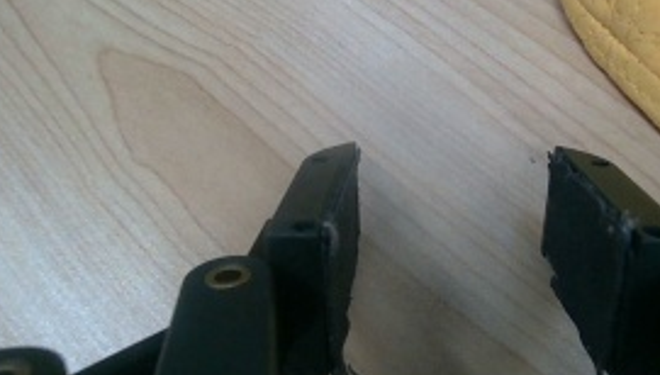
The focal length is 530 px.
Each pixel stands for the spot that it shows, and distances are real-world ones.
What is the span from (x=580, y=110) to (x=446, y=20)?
1.61 inches

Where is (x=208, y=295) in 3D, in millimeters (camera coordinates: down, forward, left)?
(13, 67, 14)

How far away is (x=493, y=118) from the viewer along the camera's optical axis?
0.120 metres

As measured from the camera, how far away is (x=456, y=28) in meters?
0.131

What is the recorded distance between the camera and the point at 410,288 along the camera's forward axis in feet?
0.351

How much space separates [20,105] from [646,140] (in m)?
0.148

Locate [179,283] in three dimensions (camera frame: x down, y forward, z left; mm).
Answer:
(19, 113, 30)

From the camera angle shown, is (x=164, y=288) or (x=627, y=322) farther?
(x=164, y=288)

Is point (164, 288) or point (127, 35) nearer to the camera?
point (164, 288)

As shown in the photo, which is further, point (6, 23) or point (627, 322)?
point (6, 23)

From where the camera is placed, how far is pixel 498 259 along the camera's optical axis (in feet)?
0.350

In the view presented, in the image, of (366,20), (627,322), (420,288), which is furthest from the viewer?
(366,20)

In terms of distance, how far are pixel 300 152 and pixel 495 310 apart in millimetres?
55

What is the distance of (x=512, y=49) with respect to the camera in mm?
127

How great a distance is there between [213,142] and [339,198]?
5.3cm

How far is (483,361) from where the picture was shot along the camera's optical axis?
100 millimetres

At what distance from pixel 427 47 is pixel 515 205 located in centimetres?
4.6

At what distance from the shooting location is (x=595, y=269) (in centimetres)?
7.3

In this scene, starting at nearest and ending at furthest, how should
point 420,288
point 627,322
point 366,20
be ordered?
point 627,322 → point 420,288 → point 366,20

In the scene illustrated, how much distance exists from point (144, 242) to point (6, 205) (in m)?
0.033

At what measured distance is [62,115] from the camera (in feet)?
0.437

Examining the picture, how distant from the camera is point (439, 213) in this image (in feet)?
0.369

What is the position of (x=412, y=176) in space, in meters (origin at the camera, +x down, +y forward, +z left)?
(-0.002, 0.116, -0.019)
